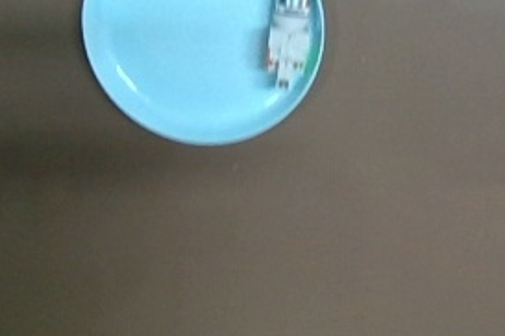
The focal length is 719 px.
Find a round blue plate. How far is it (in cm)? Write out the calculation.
Position in the image: (172, 43)
Edge pixels: (80, 25), (326, 25)
Apparent size = 326 - 80 = 246 px
Physical size ≈ 18.9 cm
Distance = focal length * physical size / apparent size = 719 * 18.9 / 246 = 55.2 cm
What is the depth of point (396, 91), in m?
0.59
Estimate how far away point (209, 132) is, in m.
0.58
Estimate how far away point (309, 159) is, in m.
0.60
